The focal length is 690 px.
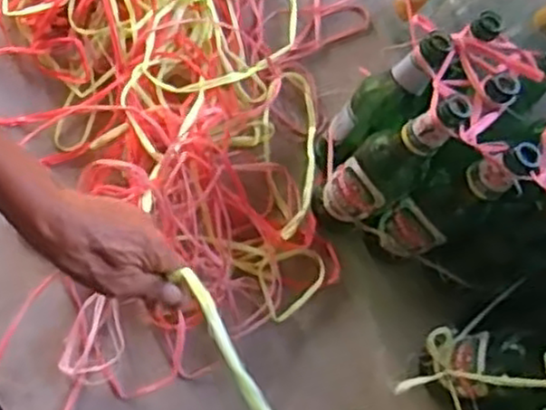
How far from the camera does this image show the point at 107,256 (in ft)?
1.569

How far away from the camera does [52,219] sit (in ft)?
1.513

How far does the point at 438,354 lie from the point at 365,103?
269mm

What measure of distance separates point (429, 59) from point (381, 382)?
0.351 m

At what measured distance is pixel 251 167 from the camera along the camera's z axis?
2.779ft

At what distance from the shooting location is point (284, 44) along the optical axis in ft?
3.026

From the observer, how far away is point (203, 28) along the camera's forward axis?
34.03 inches

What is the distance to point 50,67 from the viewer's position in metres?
0.843

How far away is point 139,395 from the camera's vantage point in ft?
2.537

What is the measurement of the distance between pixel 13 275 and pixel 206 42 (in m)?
0.373

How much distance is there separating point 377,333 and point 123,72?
0.416m

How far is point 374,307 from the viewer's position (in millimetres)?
849

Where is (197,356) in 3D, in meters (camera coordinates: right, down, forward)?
(-0.086, 0.162, 0.786)

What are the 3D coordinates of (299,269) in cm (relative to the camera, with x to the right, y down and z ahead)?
(2.5, 7.0, 83.5)

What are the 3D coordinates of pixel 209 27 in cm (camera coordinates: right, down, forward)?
(-8.0, -22.7, 86.7)

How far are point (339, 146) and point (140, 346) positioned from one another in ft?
1.045

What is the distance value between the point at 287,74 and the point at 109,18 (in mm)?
244

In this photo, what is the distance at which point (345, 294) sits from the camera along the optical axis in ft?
2.794
